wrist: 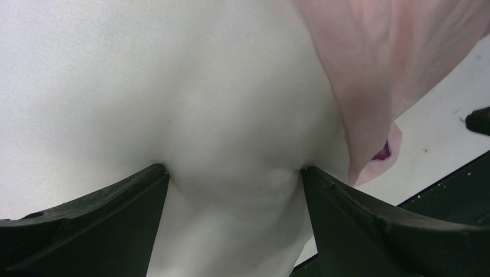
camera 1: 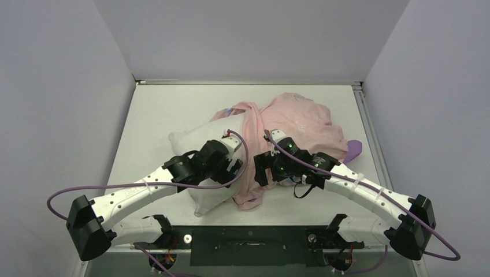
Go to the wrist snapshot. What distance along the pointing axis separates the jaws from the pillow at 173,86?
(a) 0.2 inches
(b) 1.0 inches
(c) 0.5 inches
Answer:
(b)
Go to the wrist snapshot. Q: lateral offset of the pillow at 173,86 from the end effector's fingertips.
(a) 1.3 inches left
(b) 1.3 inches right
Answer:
(a)
